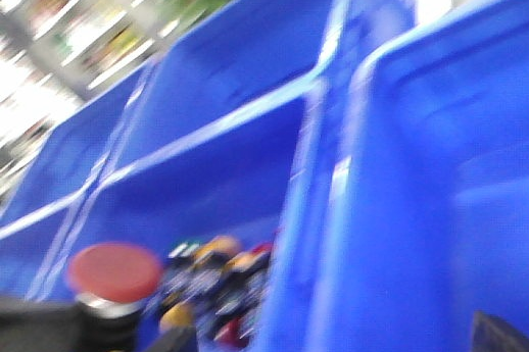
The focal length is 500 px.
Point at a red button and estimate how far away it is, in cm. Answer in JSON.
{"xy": [121, 272], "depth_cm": 21.9}
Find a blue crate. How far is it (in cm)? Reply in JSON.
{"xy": [493, 191], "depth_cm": 48.2}
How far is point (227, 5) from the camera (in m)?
0.80
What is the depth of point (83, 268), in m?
0.22
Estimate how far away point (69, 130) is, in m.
1.10
